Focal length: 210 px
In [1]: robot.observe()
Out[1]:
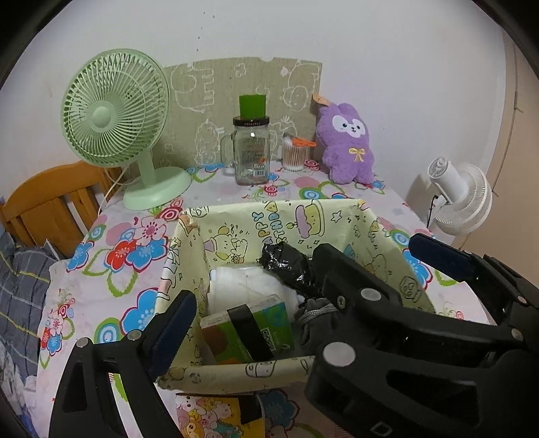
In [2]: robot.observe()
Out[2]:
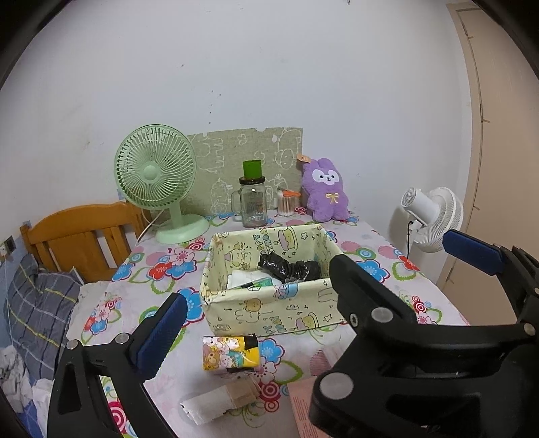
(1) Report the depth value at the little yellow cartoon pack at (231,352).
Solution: 0.226 m
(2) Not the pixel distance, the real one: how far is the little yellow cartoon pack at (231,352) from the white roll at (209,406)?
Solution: 0.078 m
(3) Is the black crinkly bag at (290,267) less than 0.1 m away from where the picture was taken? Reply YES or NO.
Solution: NO
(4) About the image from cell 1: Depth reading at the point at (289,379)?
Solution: 0.090 m
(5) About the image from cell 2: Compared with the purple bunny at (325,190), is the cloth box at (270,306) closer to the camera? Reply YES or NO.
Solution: YES
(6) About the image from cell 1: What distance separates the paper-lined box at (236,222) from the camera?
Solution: 0.205 m
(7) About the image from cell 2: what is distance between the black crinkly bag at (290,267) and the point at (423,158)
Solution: 0.895 m
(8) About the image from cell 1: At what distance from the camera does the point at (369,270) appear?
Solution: 0.193 m
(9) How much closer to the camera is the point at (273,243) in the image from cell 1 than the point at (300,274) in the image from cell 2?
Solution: 0.119 m
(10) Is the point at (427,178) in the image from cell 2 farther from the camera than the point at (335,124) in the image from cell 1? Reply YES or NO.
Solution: YES
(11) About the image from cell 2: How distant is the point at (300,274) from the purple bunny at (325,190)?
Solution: 0.348 m
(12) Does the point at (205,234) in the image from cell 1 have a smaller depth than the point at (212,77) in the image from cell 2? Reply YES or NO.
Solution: YES
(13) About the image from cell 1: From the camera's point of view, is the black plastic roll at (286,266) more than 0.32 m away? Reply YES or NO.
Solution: NO
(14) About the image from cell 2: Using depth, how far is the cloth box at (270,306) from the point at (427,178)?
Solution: 1.014 m
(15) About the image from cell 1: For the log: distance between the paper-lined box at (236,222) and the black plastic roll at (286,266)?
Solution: 0.066 m
